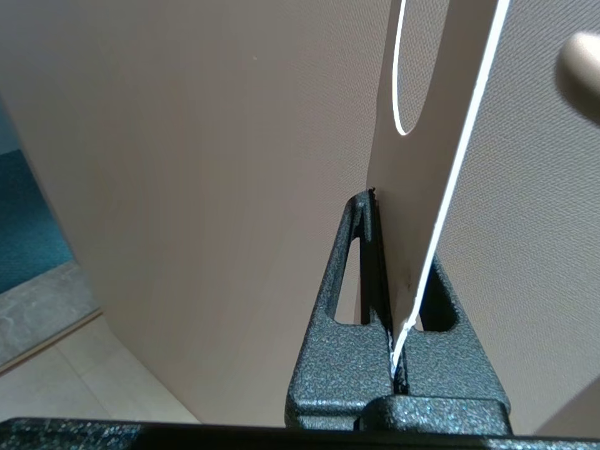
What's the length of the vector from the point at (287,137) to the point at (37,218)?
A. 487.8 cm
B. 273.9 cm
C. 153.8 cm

C

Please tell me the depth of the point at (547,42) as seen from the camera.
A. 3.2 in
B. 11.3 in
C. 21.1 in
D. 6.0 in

D

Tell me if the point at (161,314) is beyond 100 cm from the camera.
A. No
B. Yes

A

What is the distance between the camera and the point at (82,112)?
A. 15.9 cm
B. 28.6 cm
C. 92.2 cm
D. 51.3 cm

D

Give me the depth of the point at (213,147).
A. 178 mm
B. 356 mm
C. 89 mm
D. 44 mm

B

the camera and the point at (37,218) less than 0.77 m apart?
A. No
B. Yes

A

